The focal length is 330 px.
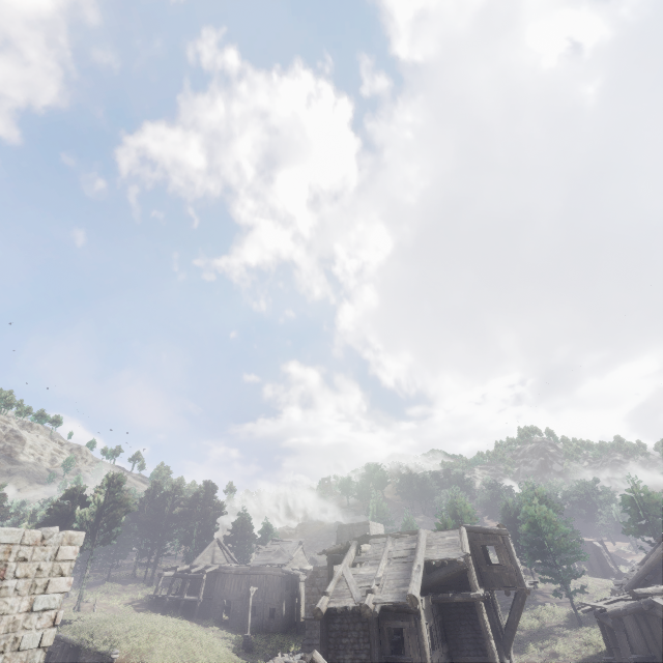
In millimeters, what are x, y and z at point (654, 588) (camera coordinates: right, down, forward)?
(18450, 14718, 18953)

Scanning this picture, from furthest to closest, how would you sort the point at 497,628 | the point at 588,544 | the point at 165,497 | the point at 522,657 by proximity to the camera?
the point at 165,497 → the point at 588,544 → the point at 522,657 → the point at 497,628

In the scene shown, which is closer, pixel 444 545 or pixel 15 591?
pixel 15 591

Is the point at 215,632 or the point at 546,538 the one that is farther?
the point at 215,632

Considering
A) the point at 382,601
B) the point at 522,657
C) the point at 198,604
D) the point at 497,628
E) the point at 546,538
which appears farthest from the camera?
the point at 198,604

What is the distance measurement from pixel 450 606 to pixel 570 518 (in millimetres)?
31315

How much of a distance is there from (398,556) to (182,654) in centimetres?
1742

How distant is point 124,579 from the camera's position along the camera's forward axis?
187 feet

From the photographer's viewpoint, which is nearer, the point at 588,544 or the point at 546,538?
the point at 546,538

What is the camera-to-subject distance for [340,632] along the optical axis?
16094mm

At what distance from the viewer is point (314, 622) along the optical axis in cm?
3020

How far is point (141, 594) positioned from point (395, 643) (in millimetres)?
40238

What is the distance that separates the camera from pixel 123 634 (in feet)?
71.8

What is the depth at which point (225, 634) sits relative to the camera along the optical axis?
34156 mm

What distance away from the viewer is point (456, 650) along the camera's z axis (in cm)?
1745

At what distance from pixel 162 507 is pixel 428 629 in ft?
193

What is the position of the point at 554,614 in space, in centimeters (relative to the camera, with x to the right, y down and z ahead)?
(2087, 2648, 3098)

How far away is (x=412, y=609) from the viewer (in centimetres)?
1538

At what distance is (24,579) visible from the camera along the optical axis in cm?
995

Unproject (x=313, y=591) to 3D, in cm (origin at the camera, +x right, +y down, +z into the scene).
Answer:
(-172, 2467, 3152)

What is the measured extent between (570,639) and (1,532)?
36.7 metres

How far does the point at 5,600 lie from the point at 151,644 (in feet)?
59.9

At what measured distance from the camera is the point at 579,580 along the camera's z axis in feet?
141
